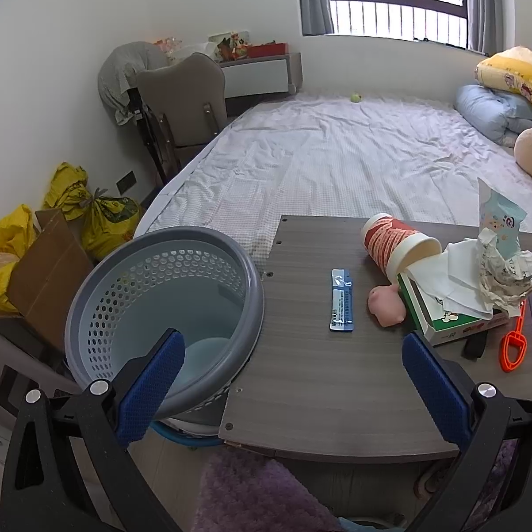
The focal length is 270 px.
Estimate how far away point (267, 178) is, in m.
0.68
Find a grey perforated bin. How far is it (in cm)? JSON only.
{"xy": [189, 279], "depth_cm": 41.9}
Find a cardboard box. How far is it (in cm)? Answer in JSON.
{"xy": [442, 327], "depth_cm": 21.6}
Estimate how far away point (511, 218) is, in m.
0.20
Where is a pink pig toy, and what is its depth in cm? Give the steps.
Location: (385, 303)
Edges: (369, 311), (402, 300)
Apparent size = √((402 - 369)² + (311 - 300)²) = 35 px
True size ≈ 3.5 cm
Depth = focal length × true size / apparent size = 270 × 3.5 / 35 = 27.0 cm
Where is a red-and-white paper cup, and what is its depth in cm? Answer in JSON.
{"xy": [395, 245], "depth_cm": 26.6}
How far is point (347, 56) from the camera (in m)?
1.33
